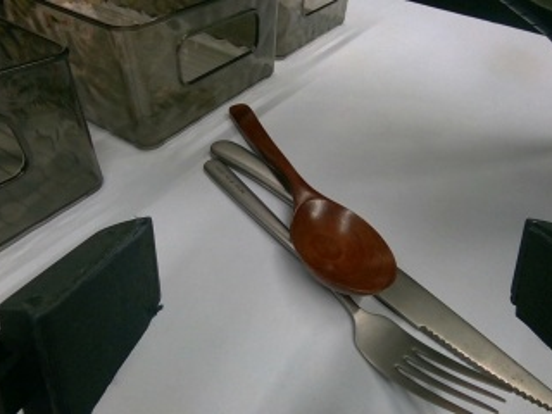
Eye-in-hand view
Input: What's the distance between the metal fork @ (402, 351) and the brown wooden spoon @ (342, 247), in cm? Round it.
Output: About 5 cm.
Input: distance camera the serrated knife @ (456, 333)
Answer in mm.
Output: Roughly 167 mm from the viewpoint.
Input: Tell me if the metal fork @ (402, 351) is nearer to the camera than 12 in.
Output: yes
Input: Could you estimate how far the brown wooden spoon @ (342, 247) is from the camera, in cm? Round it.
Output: I'd say 18 cm.
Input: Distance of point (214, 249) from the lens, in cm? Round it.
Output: The camera is 20 cm from point (214, 249).
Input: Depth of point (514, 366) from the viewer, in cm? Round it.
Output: Maybe 16 cm.
